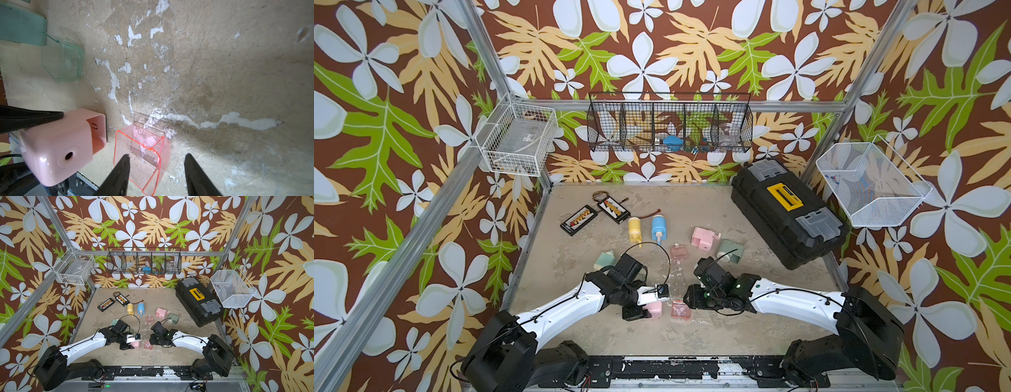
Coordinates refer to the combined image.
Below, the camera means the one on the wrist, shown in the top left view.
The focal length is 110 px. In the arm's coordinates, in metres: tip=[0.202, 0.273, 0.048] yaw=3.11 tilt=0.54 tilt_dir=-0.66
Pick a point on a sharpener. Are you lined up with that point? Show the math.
Sharpener: at (55, 144)
Going straight down, the gripper lands at: (171, 138)
Offset right in the image ~ -0.094 m
Offset up in the image ~ 0.005 m, ignoring height (the point only appears below the landing spot because of the viewpoint)
Image right, in the arm's axes = (cos(yaw), sin(yaw)) = (cos(3.11), sin(3.11)) = (-1.000, 0.032)
Image up, in the arm's axes = (-sin(yaw), cos(yaw)) = (-0.032, -1.000)
Move = offset right * image right + offset up * image up = -0.094 * (-1.000, 0.032) + 0.005 * (-0.032, -1.000) = (0.094, -0.008) m
New position = tip + move = (0.202, 0.273) + (0.094, -0.008) = (0.296, 0.265) m
Distance to move = sqrt(0.094**2 + (-0.008)**2) = 0.094 m
Lined up (within 0.02 m)? 0.094 >= 0.02, so no
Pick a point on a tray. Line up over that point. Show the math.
Tray: at (144, 144)
Going straight down, the gripper lands at: (171, 138)
Offset right in the image ~ -0.037 m
Offset up in the image ~ -0.017 m
Image right, in the arm's axes = (cos(yaw), sin(yaw)) = (cos(3.11), sin(3.11)) = (-1.000, 0.032)
Image up, in the arm's axes = (-sin(yaw), cos(yaw)) = (-0.032, -1.000)
Move = offset right * image right + offset up * image up = -0.037 * (-1.000, 0.032) + (-0.017) * (-0.032, -1.000) = (0.038, 0.016) m
New position = tip + move = (0.202, 0.273) + (0.038, 0.016) = (0.240, 0.289) m
Distance to move = sqrt(0.038**2 + 0.016**2) = 0.041 m
Lined up before moving (within 0.02 m)? 0.041 >= 0.02, so no
